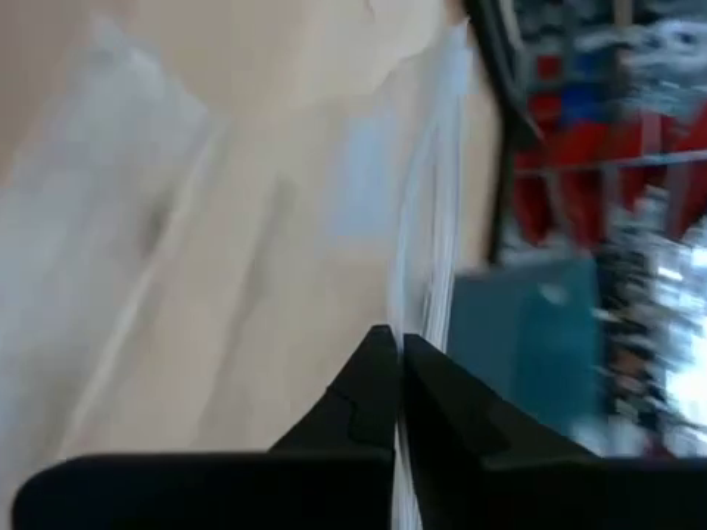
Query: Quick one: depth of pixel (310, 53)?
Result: It's about 251 mm away.
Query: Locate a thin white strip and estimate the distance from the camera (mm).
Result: (444, 221), 430 mm
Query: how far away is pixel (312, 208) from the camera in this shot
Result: 256 mm, roughly.
